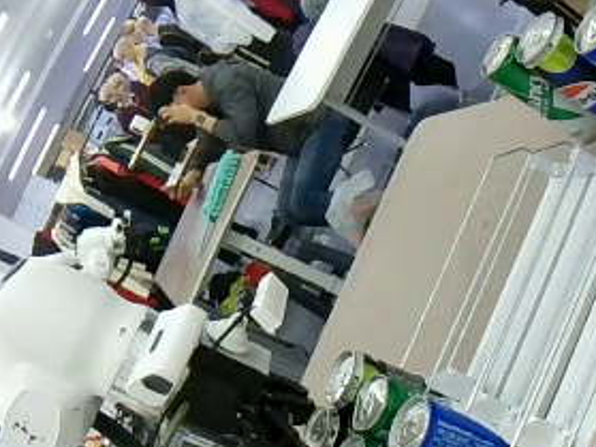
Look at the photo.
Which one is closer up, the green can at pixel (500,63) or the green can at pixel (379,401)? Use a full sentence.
For the green can at pixel (500,63) versus the green can at pixel (379,401), closer to the camera is the green can at pixel (379,401).
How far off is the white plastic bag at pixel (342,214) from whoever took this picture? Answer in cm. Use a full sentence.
Along the camera's viewing axis, the white plastic bag at pixel (342,214) is 245 centimetres out.
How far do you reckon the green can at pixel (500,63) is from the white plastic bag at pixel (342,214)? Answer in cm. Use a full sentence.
The direct distance between the green can at pixel (500,63) and the white plastic bag at pixel (342,214) works out to 176 centimetres.
